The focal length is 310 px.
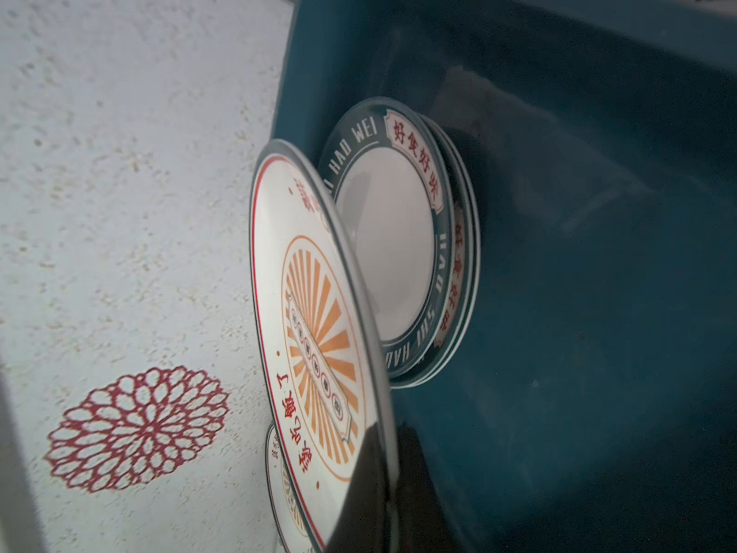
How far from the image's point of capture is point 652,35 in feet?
0.203

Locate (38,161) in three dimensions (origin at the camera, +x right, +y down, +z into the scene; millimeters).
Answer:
(-249, -82, 253)

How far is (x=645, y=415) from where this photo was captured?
0.120 m

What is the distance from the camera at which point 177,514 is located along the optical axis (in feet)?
1.575

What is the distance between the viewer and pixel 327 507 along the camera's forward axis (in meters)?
0.157

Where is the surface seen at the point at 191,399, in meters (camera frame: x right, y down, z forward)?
(-0.222, 0.145, 0.413)

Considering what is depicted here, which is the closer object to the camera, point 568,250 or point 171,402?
point 568,250

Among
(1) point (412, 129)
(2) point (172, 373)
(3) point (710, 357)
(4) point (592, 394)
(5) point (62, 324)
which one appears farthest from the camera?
(2) point (172, 373)

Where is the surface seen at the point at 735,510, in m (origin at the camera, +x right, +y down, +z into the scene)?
(0.130, 0.078, 0.101)

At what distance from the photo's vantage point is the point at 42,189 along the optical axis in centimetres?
26.1

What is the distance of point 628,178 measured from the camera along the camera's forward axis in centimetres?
11.6

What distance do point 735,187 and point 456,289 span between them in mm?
106

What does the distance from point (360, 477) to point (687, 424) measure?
129 mm

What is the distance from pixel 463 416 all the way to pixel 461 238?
111mm

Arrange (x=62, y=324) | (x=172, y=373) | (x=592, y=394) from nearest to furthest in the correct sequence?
1. (x=592, y=394)
2. (x=62, y=324)
3. (x=172, y=373)

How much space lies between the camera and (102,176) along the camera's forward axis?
0.275 meters

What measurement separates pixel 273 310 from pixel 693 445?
212 millimetres

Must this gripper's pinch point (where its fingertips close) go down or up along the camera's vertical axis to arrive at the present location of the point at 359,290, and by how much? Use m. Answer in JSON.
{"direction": "up", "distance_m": 0.045}

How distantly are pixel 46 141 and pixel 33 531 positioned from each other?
0.400 meters

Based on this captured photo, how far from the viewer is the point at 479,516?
7.52 inches

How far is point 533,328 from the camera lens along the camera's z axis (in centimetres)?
15.5

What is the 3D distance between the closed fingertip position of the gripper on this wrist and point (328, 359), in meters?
0.051

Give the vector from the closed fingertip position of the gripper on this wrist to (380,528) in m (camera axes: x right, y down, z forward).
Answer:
(-0.004, -0.002, -0.034)

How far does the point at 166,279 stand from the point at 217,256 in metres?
0.052

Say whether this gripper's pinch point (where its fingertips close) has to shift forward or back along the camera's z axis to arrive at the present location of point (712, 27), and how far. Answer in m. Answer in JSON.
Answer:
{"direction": "back", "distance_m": 0.040}

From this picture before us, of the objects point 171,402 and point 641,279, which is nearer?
point 641,279

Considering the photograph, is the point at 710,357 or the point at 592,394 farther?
the point at 592,394
